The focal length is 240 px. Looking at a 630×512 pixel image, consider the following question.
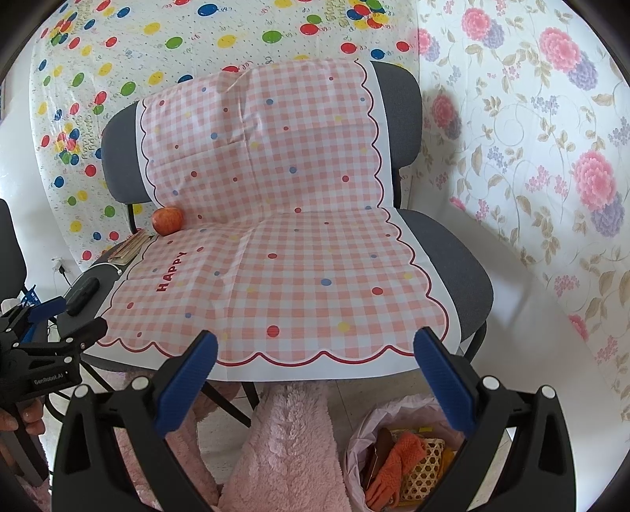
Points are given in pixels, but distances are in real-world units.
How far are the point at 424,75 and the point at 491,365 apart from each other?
947 millimetres

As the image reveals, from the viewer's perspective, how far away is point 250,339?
0.912 feet

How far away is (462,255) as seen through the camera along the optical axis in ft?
1.194

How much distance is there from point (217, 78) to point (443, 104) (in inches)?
24.57

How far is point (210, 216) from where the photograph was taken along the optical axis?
1.766 feet

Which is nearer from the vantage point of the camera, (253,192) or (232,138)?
(232,138)

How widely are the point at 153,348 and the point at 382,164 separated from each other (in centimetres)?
54.8

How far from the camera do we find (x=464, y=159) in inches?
21.47

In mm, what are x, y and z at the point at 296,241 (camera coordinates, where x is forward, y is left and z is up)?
(429, 33, 43)

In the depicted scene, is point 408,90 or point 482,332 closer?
point 482,332

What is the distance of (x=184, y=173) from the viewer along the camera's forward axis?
464 millimetres

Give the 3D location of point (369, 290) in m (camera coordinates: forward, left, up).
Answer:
(0.328, -0.076, -0.034)

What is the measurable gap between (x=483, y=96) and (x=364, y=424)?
77.8cm

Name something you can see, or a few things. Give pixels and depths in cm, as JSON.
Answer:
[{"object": "pink-lined trash bin", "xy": [397, 453], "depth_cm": 34.0}]

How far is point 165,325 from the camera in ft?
0.919

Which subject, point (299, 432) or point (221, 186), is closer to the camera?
point (299, 432)

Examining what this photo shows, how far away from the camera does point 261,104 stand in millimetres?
412

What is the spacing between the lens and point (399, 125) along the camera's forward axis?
445 mm
